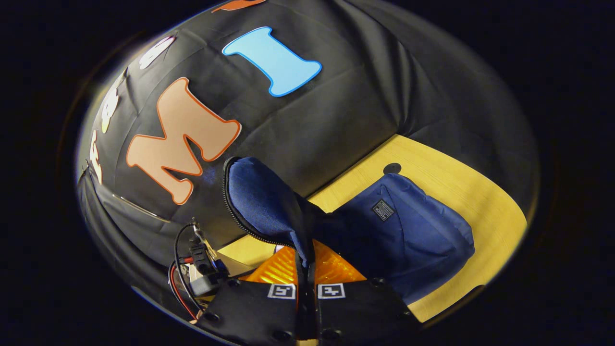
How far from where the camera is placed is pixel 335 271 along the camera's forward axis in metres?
0.088

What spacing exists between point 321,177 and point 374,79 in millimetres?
364

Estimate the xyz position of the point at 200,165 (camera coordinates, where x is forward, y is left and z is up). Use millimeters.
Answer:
(332, 284, 36)

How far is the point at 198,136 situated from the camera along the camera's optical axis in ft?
0.954

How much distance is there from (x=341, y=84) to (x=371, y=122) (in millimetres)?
150

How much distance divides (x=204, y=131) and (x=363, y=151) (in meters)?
0.454

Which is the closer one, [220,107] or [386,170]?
[220,107]

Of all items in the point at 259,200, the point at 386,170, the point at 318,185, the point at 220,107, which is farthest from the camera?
the point at 318,185

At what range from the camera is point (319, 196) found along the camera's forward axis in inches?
18.60

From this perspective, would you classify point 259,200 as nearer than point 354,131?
Yes

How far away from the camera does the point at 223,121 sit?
0.967 ft

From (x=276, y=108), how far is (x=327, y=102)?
123mm

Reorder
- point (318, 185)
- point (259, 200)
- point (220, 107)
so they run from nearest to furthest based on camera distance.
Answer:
point (259, 200) → point (220, 107) → point (318, 185)

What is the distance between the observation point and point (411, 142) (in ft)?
1.238

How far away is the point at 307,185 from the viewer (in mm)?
469

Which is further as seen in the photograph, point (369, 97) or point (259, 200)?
point (369, 97)

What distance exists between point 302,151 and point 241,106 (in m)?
0.203

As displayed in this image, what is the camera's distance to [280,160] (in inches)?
15.51

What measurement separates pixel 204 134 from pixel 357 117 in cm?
39.6

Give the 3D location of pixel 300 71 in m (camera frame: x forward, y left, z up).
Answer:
(0.267, 0.016, 0.272)

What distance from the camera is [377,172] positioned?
39.6 cm

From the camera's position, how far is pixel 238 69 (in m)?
0.238

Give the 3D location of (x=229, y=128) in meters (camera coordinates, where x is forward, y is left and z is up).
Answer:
(0.309, 0.183, 0.131)
